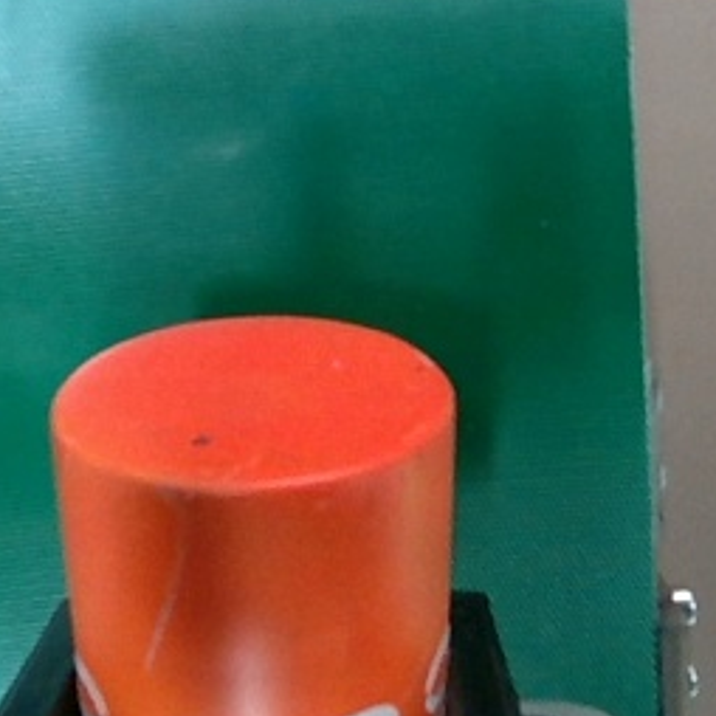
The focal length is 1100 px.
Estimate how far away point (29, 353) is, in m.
0.171
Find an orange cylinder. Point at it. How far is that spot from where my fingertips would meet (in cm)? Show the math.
Where the fingertips would meet: at (275, 653), depth ≈ 16.4 cm
Orange cylinder: at (257, 466), depth ≈ 10.7 cm
Ahead = object depth − fingertip depth = 10.7 − 16.4 = -5.7 cm
Right of the fingertips ≈ 0.2 cm
Down from the fingertips ≈ -4.0 cm
Distance = √(ahead² + right² + down²) = √((-5.7)² + 0.2² + (-4.0)²) = 7.0 cm
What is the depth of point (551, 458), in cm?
17.9
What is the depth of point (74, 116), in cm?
16.4
